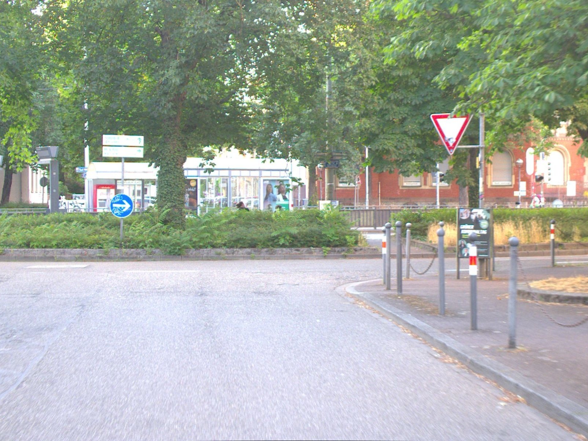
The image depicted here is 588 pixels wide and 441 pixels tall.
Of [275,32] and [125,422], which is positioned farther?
[275,32]

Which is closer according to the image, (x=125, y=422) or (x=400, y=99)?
(x=125, y=422)

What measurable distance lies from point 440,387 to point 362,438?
2.27 metres

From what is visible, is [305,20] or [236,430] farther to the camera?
[305,20]

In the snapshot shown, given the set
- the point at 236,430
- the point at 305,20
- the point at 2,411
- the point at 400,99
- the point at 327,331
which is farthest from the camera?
the point at 400,99

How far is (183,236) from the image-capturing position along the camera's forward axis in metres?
31.0

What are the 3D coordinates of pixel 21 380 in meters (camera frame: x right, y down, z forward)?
(-2.17, 1.27, 10.05)

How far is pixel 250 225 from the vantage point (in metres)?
31.8

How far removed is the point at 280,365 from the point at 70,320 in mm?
4430

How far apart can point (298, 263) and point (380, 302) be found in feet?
31.1

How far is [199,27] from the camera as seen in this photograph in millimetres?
28949

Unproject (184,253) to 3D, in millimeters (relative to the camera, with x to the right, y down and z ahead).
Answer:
(-2680, 797, 30736)

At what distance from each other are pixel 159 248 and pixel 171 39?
20.0 feet

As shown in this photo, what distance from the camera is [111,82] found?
32026mm

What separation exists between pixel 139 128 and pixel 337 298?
55.9 ft

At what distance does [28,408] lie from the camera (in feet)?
28.9

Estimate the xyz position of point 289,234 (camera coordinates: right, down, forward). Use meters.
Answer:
(-0.11, 0.34, 31.54)

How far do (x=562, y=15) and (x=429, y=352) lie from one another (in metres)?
5.07

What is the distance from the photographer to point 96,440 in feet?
25.4

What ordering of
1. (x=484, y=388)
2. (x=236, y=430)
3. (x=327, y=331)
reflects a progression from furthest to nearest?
(x=327, y=331) > (x=484, y=388) > (x=236, y=430)

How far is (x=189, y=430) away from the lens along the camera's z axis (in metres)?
8.12

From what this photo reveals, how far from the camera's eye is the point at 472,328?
1366cm

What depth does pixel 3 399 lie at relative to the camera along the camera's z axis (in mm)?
9119
